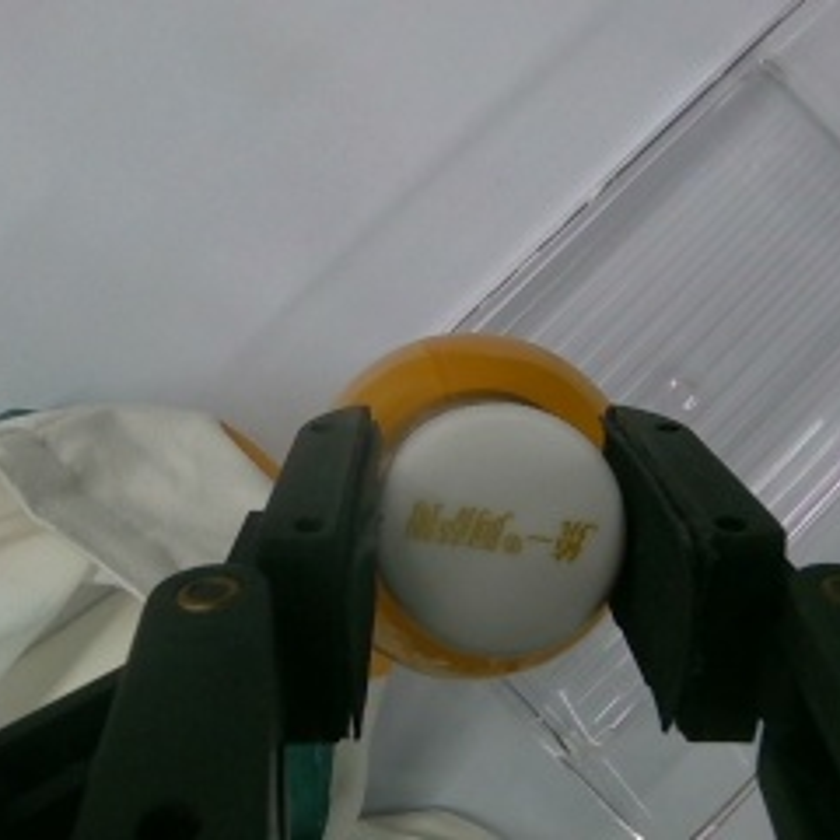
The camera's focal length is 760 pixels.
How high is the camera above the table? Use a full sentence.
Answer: The camera is 290 mm above the table.
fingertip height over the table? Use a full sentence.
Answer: The tool tip's height over the table is 178 mm.
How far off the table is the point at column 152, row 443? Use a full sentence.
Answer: The point at column 152, row 443 is 78 mm above the table.
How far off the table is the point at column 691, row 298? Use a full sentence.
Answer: The point at column 691, row 298 is 0 mm above the table.
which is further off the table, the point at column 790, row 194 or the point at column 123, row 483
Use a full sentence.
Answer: Of the point at column 790, row 194 and the point at column 123, row 483, the point at column 123, row 483 is higher.
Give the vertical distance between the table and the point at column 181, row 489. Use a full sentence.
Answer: The point at column 181, row 489 is 83 mm above the table.
